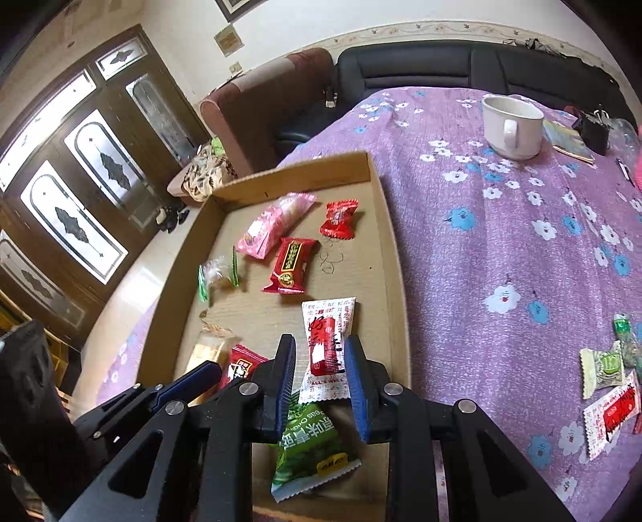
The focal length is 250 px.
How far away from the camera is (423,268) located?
0.574 ft

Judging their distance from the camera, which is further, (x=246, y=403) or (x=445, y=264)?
(x=445, y=264)

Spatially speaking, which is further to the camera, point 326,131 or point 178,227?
point 178,227

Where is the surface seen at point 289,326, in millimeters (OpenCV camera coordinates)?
(-21, 37, 183)

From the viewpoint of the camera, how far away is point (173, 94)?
203.3cm

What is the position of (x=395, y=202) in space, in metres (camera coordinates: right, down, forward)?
(0.074, -0.071, 0.219)

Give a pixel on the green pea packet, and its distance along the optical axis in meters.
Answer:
(311, 446), 0.104 meters

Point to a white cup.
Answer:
(512, 127)

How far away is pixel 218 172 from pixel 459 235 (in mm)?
1681

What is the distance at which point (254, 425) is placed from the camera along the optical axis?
0.065 m

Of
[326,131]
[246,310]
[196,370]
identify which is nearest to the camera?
[196,370]

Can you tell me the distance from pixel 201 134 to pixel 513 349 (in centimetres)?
354.7

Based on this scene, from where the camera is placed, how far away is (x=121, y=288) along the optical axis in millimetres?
2239

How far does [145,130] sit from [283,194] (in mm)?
3065

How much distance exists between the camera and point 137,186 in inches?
86.11

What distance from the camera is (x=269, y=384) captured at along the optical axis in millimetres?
82

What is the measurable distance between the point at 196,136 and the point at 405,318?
136.30 inches

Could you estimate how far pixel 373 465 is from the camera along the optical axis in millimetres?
109

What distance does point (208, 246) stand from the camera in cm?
27.6
